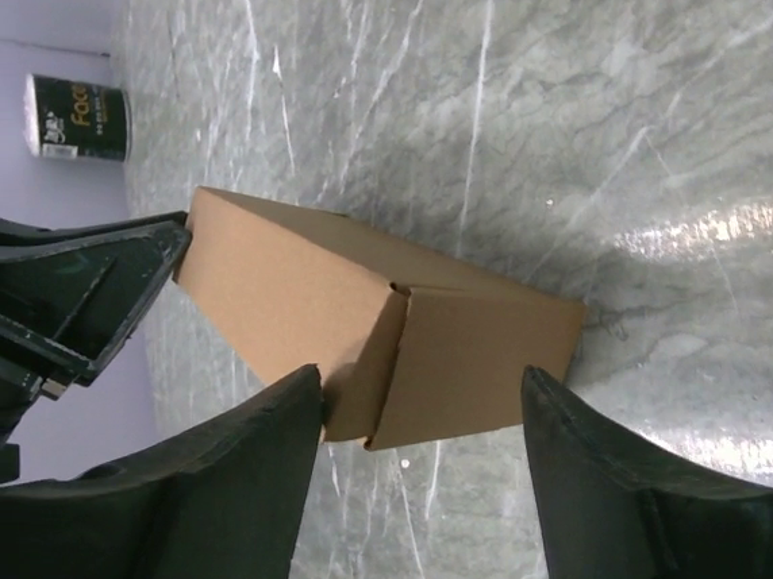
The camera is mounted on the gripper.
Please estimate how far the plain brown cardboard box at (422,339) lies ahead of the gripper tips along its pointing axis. Roughly 0.010 m.
